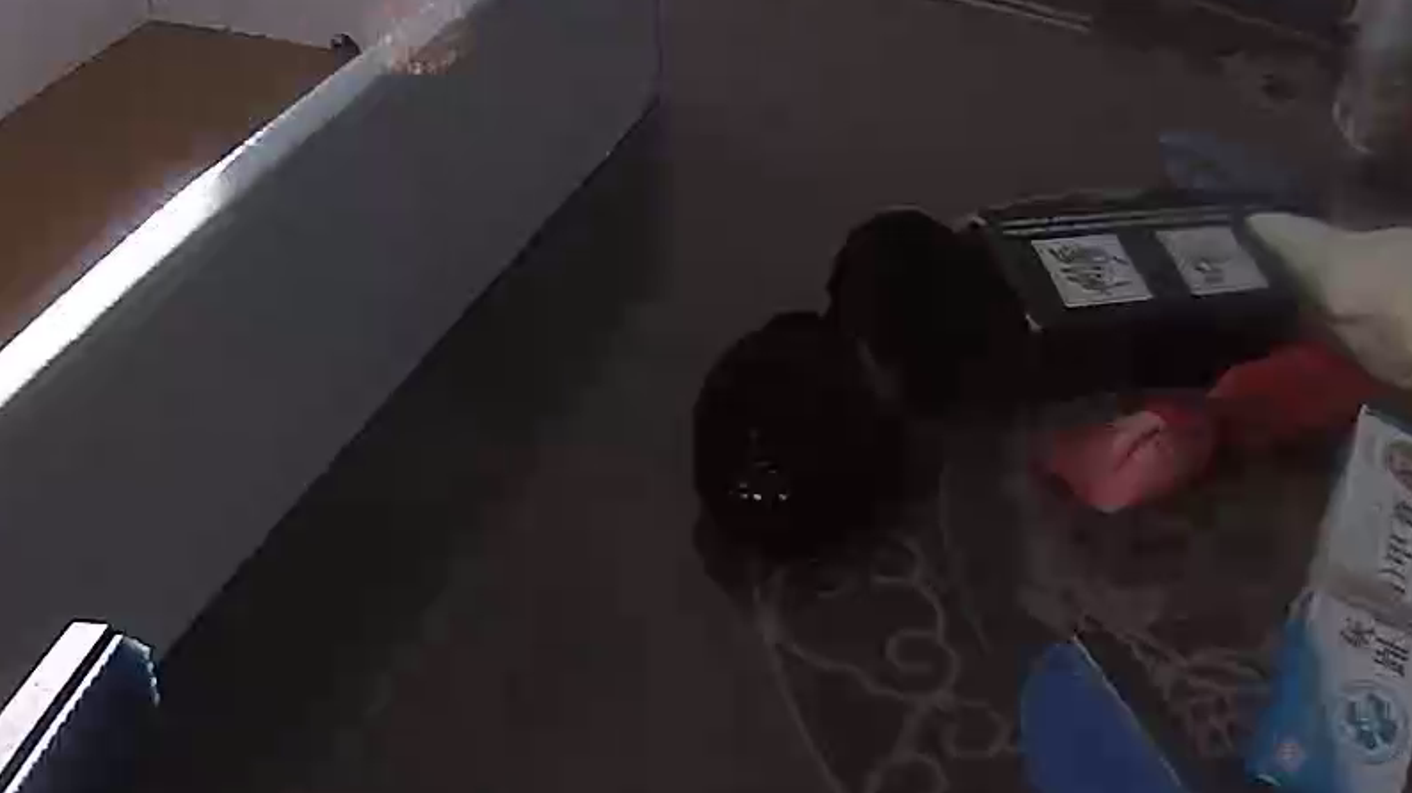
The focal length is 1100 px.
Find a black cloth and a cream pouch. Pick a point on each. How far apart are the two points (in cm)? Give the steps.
Black cloth: at (813, 425), depth: about 27.3 cm
Cream pouch: at (1382, 288), depth: about 28.4 cm
Difference across the image: about 20.3 cm
Depth difference = 28.4 - 27.3 = 1.1 cm
Straight-line distance = sqrt(difference across the image^2 + depth difference^2) = sqrt(20.3^2 + 1.1^2) = 20.3 cm
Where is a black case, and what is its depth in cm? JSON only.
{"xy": [1131, 272], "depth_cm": 30.5}
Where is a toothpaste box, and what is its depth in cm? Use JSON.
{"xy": [1371, 617], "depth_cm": 21.9}
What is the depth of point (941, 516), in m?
0.288
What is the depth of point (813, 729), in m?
0.245
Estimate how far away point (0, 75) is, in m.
0.487
